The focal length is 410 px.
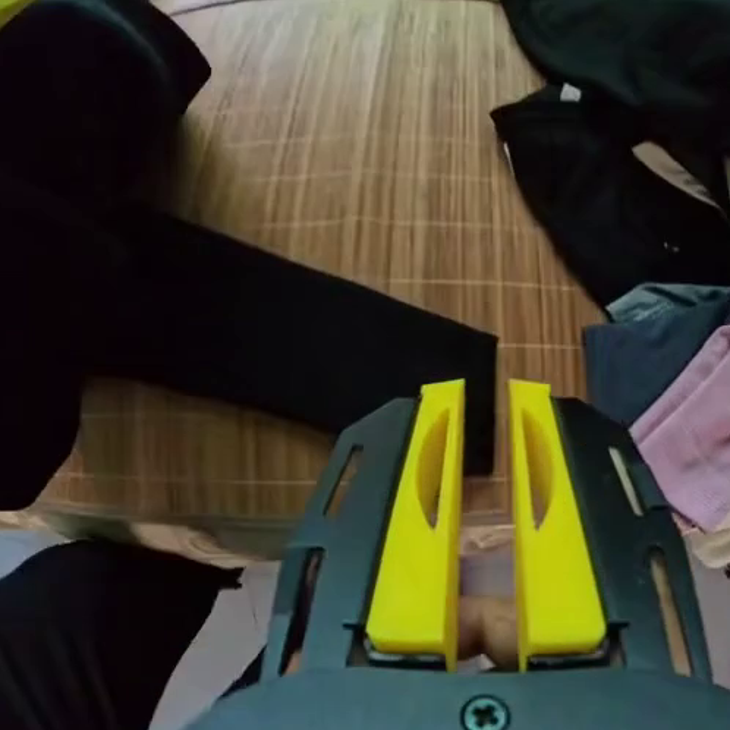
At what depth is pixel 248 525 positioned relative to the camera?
406 millimetres

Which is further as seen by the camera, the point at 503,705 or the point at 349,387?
the point at 349,387

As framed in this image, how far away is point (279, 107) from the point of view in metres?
0.47

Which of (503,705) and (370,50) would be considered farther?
(370,50)

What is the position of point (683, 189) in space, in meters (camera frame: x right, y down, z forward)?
(0.367, -0.232, 0.372)

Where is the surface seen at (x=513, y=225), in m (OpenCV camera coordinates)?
(0.155, -0.158, 0.417)

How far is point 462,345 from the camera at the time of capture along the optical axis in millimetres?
394

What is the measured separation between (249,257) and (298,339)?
107 millimetres

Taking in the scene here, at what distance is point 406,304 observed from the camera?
403mm

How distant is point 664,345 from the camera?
348 millimetres

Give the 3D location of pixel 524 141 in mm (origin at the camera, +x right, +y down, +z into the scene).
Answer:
(163, -260, 407)

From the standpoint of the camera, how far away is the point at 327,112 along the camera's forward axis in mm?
464

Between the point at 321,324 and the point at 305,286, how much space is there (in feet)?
0.14

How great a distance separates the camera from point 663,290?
36.2 cm

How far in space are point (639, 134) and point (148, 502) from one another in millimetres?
713

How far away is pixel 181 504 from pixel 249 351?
179mm

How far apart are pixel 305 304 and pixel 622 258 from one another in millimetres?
342

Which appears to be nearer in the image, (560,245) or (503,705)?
(503,705)

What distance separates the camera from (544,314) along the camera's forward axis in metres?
0.40

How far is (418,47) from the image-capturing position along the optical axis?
466mm
